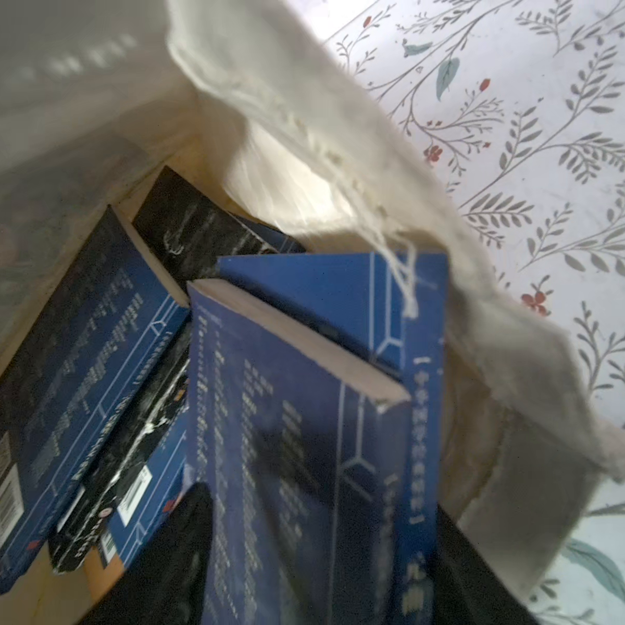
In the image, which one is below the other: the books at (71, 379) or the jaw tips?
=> the jaw tips
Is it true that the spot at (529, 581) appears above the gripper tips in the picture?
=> no
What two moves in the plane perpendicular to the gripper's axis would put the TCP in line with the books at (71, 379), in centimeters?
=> 14.1 to the left, 4.0 down
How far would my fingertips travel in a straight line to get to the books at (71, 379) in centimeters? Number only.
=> 17.9
